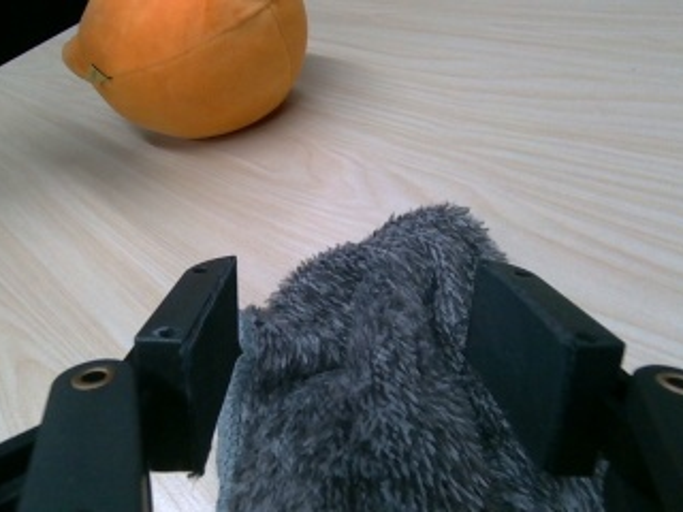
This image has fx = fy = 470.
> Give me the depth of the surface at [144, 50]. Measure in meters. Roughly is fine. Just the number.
0.24
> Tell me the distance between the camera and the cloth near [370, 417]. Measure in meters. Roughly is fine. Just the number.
0.11
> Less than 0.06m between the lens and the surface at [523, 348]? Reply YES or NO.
NO
